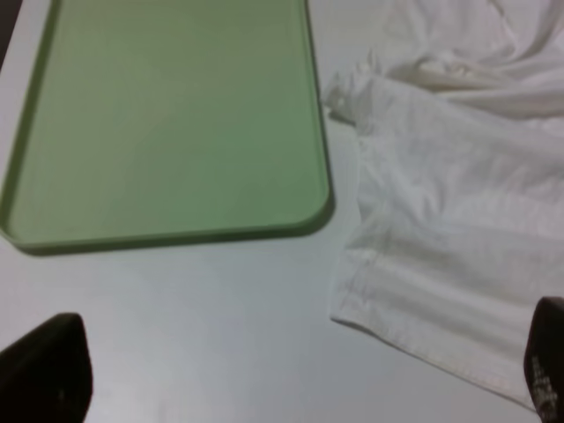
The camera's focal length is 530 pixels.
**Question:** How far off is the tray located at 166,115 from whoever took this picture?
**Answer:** 18.6 inches

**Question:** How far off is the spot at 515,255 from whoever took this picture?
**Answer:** 15.2 inches

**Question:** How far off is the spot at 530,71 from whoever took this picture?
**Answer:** 18.9 inches

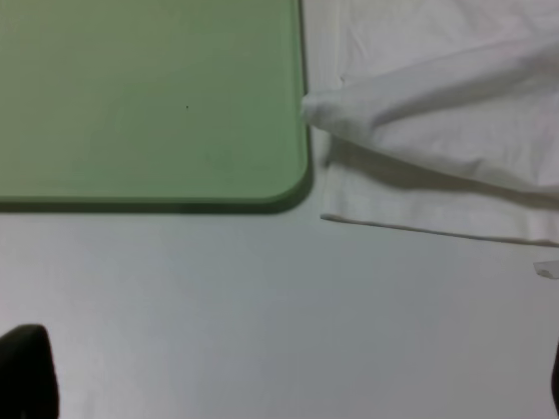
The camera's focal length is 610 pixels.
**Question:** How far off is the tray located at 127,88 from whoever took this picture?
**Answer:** 17.5 inches

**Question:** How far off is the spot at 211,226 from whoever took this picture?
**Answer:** 15.5 inches

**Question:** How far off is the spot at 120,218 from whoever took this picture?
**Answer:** 15.4 inches

